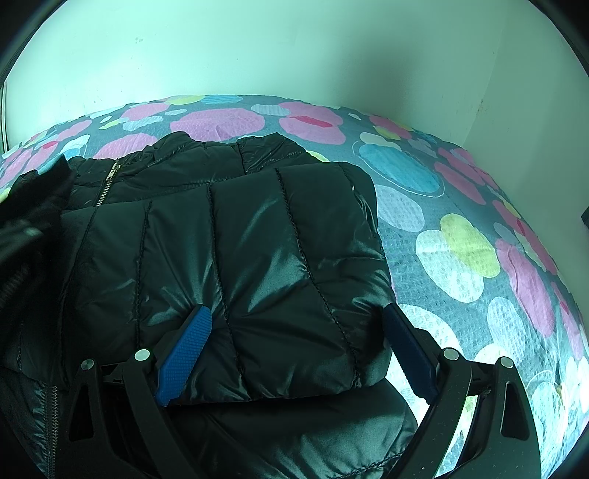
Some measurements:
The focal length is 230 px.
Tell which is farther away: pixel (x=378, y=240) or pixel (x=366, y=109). Pixel (x=366, y=109)
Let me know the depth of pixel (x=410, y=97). Approx. 51.2 cm
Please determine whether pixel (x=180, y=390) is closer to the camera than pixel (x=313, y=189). Yep
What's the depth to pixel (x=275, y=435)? Approx. 7.0 cm
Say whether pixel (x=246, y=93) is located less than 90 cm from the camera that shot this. Yep
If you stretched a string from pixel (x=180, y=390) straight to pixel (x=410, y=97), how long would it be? Approx. 77.6 cm
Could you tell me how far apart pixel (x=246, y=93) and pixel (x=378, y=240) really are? Approx. 52.9 cm
